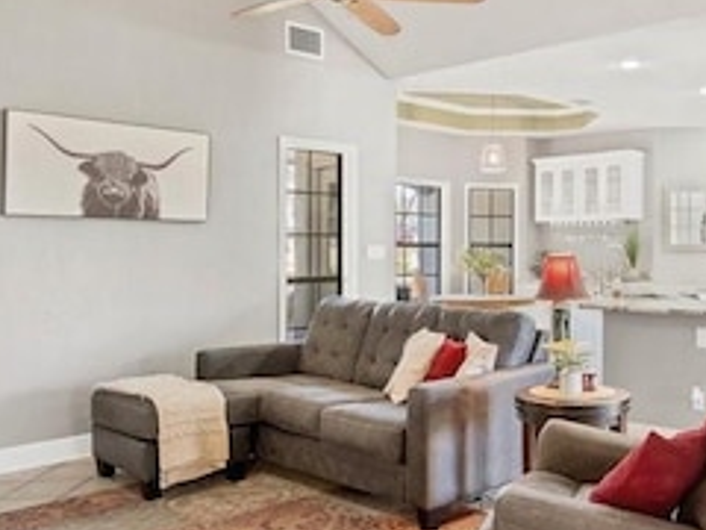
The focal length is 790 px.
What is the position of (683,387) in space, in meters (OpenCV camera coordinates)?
(2.07, 0.77, 4.58)

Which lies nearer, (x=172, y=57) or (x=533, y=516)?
(x=533, y=516)

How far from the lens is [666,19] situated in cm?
434

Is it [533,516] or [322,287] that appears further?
[322,287]

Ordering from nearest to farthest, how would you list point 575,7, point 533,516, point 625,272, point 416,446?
point 533,516, point 416,446, point 575,7, point 625,272

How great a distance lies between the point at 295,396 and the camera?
4.25 metres

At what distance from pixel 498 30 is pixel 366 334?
2.23 meters

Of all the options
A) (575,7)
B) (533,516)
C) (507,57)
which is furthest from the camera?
(507,57)

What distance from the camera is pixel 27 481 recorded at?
15.6ft

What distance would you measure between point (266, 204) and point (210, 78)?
927 millimetres

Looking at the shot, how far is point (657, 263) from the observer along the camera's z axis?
28.6 feet

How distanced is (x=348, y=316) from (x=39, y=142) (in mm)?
1996

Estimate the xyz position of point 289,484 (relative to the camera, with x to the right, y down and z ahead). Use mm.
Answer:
(-282, 1157, 4349)

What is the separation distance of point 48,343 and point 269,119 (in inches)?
79.9

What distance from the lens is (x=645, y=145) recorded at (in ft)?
28.9

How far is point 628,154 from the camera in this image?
28.7ft

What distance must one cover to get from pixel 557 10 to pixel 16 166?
327cm

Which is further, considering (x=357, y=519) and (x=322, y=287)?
(x=322, y=287)

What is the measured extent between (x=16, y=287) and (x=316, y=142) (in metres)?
2.18

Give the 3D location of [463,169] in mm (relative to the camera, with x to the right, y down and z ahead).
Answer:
(1440, -1199, 9741)

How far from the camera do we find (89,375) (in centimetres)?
525

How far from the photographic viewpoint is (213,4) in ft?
18.4

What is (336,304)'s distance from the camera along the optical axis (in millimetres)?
5066
